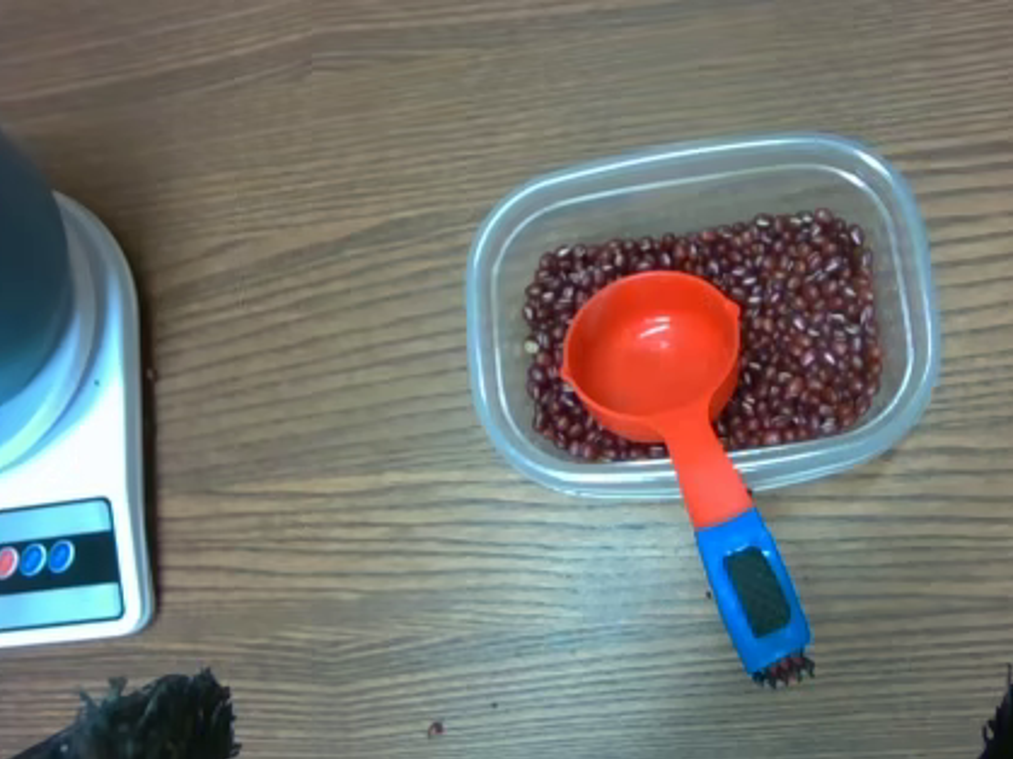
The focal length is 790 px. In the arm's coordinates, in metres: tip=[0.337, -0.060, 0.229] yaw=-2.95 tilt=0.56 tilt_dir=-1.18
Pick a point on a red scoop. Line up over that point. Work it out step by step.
Red scoop: at (658, 363)
Going straight down, the gripper lands at: (687, 580)
Gap right in the image ≈ -0.009 m
Gap up in the image ≈ 0.085 m
Image right, in the arm's axes = (cos(yaw), sin(yaw)) = (cos(-2.95), sin(-2.95)) = (-0.982, -0.190)
Image up, in the arm's axes = (-sin(yaw), cos(yaw)) = (0.190, -0.982)
Move = gap right × image right + gap up × image up = -0.009 × (-0.982, -0.190) + 0.085 × (0.190, -0.982) = (0.025, -0.082) m
New position = tip + move = (0.337, -0.060) + (0.025, -0.082) = (0.362, -0.142) m
Length of the move = √(0.025² + (-0.082)²) = 0.086 m
Lined up to begin with (within 0.02 m)? 0.086 ≥ 0.02, so no
